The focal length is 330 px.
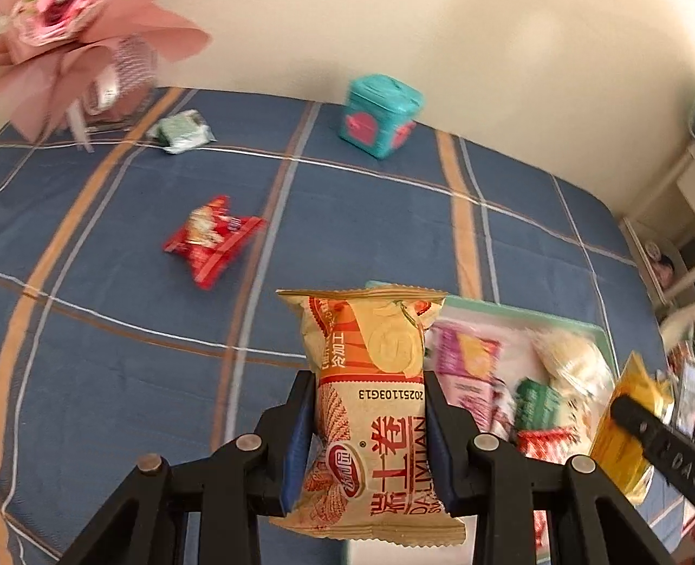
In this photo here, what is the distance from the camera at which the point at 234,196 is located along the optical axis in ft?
1.033

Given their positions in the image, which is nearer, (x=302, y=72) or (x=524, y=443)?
(x=524, y=443)

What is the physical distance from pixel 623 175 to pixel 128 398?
0.847m

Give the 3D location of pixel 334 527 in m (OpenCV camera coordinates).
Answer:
(-0.005, 0.074, 0.081)

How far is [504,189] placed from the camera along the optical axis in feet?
1.418

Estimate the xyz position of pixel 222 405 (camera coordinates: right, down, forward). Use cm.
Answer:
(-9.1, 8.7, 21.6)

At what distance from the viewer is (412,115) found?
36.6 centimetres

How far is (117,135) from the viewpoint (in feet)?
1.114

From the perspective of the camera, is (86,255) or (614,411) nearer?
(614,411)

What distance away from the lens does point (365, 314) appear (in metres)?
0.106

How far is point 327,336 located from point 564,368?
23.8 centimetres

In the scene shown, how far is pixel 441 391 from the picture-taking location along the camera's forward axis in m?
0.099

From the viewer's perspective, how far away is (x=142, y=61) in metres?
0.262

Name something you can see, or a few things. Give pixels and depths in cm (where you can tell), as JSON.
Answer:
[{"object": "pale green packet", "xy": [181, 132], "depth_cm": 32.6}, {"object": "teal box", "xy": [381, 116], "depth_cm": 35.2}, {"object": "yellow packet", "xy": [616, 451], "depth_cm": 13.2}, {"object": "red snack packet", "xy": [210, 240], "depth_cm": 24.5}, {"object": "pink bouquet", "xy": [78, 26]}]

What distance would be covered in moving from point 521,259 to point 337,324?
0.337 meters

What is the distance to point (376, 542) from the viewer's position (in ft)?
0.595

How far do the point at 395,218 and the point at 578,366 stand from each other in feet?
0.771

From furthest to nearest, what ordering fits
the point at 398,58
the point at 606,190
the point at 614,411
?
the point at 606,190 → the point at 398,58 → the point at 614,411
